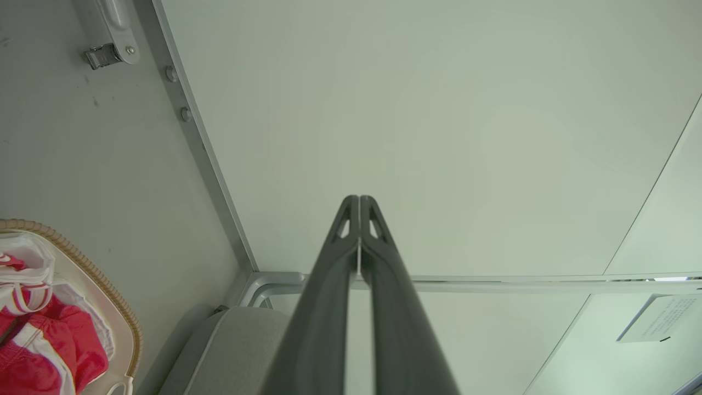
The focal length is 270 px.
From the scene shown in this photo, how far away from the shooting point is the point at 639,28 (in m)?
0.45

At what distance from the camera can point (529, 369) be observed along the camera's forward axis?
1.14m

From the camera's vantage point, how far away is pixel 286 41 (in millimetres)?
535

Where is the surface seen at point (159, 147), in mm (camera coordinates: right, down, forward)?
(-449, -93, 609)

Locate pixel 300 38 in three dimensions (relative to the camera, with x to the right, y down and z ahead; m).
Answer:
(-0.104, -0.298, 0.531)

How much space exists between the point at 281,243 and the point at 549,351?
1.16m

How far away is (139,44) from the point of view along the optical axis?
1.801 ft

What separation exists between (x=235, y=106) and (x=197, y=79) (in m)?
0.10

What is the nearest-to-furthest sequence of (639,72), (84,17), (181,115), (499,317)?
(84,17), (639,72), (181,115), (499,317)

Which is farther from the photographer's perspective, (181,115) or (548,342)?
(548,342)

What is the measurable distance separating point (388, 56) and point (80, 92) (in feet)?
1.83

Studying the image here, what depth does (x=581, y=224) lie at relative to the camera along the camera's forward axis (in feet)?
2.29

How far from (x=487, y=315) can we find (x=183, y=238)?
1017 millimetres

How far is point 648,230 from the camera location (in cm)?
68.5

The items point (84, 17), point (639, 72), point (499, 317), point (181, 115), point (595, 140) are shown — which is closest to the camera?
point (84, 17)

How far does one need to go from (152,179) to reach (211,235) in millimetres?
270

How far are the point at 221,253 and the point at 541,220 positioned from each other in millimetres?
942

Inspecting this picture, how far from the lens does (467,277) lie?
87.9 cm

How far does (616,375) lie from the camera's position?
1.13 m

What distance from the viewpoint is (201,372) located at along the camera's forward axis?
544 mm

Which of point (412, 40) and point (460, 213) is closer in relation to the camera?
point (412, 40)

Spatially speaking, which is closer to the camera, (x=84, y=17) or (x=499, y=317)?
(x=84, y=17)

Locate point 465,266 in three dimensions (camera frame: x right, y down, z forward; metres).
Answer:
(0.362, 0.254, 0.848)
